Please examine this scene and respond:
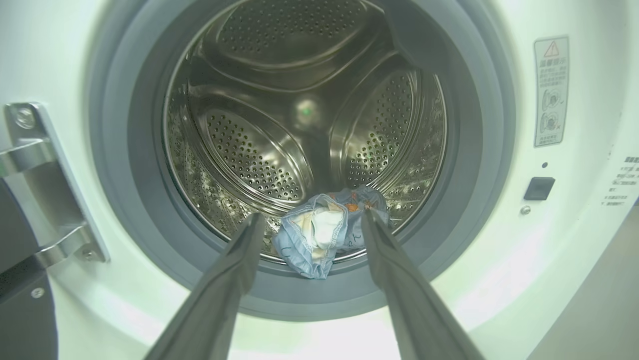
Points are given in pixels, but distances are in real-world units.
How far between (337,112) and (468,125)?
0.350m

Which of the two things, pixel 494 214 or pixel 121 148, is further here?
pixel 494 214

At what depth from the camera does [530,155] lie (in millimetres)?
201

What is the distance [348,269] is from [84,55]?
31.0 cm

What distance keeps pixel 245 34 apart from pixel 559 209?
0.524 meters

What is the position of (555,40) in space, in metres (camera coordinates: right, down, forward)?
(0.170, -0.093, 0.163)

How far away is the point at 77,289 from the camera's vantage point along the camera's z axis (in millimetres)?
219

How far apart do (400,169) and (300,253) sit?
38.3cm

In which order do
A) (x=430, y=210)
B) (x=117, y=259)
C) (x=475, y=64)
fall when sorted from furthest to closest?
(x=430, y=210), (x=117, y=259), (x=475, y=64)

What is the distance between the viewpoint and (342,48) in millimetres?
471

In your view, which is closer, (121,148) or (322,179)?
(121,148)

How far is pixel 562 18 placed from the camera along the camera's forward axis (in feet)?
0.513

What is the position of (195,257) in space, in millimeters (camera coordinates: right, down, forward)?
(-123, 88, 247)

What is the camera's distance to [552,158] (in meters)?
0.202

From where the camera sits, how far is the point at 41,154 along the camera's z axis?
16.8 cm

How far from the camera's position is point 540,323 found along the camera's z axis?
0.886 ft

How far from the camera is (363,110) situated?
543 mm
